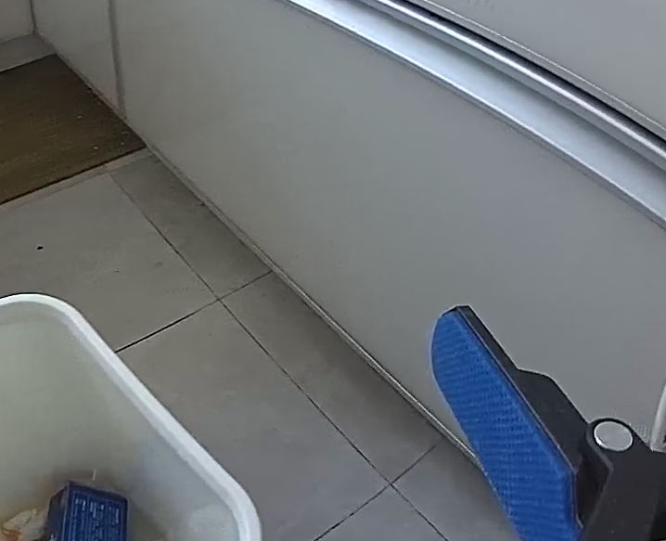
Operator: Which is more close to camera, the blue box located at (87,538) or the grey tiled floor located at (309,428)?
Robot: The blue box.
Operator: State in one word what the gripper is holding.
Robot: Nothing
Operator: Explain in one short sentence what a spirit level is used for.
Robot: A spirit level is used to check whether a surface is perfectly horizontal or vertical.
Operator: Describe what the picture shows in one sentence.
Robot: A white bin with a small blue box inside stands on a grey tiled floor beside a pale panel, with a blue-padded gripper finger at the lower right and a brown mat at the upper left.
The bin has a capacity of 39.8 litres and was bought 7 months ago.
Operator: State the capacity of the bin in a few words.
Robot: 39.8 litres
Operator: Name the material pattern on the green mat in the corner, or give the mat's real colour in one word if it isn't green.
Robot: Brown
